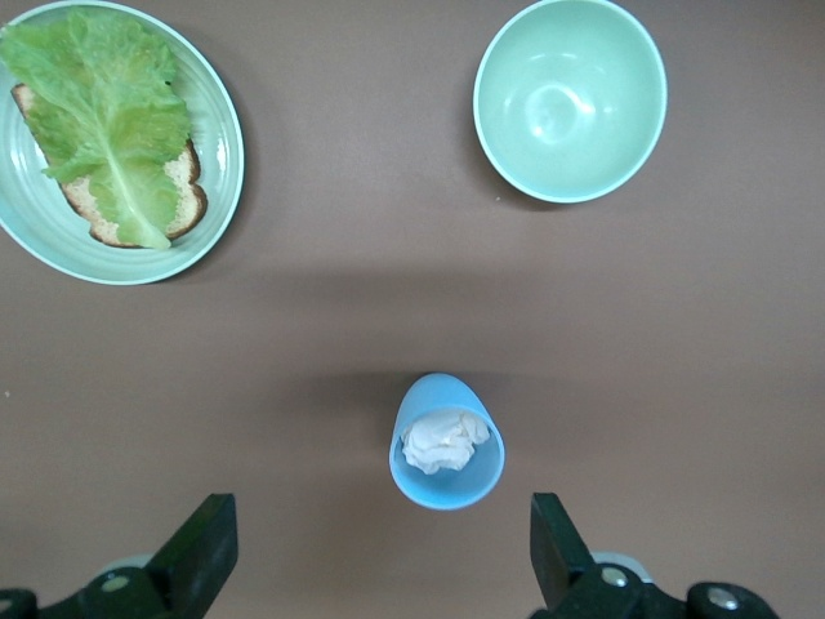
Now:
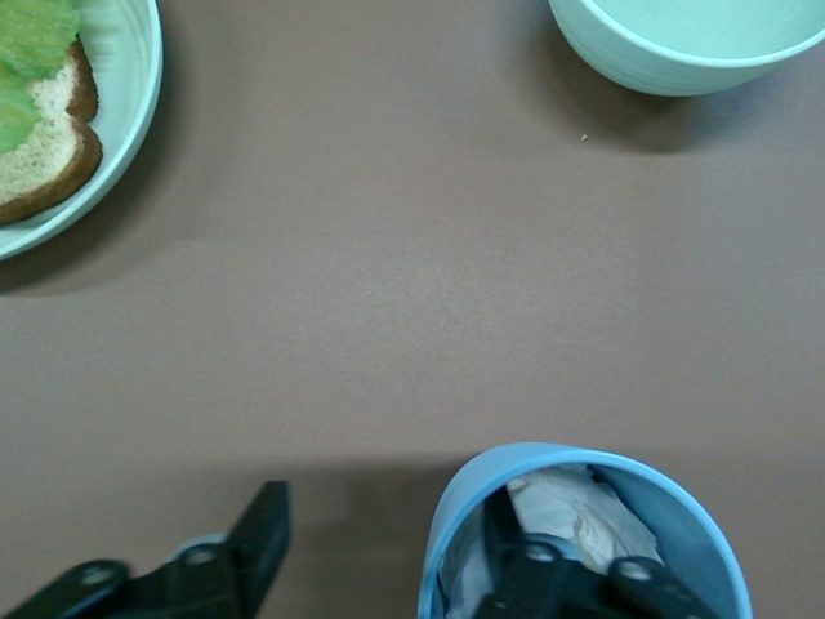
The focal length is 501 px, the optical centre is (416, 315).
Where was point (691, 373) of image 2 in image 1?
[539, 336]
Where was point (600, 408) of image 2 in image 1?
[489, 352]
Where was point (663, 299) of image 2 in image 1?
[530, 297]
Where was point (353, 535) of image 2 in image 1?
[361, 408]
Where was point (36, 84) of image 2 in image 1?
[167, 163]
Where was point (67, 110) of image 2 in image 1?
[189, 182]
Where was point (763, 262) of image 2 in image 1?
[590, 278]
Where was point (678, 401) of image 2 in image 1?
[530, 350]
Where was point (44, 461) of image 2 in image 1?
[200, 370]
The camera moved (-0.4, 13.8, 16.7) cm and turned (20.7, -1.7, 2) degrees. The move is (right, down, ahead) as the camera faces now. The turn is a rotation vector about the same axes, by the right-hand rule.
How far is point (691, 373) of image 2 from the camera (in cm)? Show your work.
In image 1: (539, 336)
Lens distortion: small
Without the rotation = (539, 336) rotated by (-20.7, 1.7, -2) degrees = (570, 524)
Parallax in y = 524 - 373 = 151 px
Pixels from centre = 524 - 315 = 209 px
Depth = (focal length * move down - pixels from centre * move ahead) / parallax = (501 * 13.8 - 209 * 16.7) / 151 = (6913.8 - 3490.3) / 151 = 3423.5 / 151 = 22.7 cm
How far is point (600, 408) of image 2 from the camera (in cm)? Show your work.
In image 1: (489, 352)
Lens distortion: small
Without the rotation = (489, 352) rotated by (-20.7, 1.7, -2) degrees = (517, 545)
Parallax in y = 545 - 408 = 137 px
Pixels from centre = 545 - 315 = 230 px
Depth = (focal length * move down - pixels from centre * move ahead) / parallax = (501 * 13.8 - 230 * 16.7) / 137 = (6913.8 - 3841) / 137 = 3072.8 / 137 = 22.4 cm
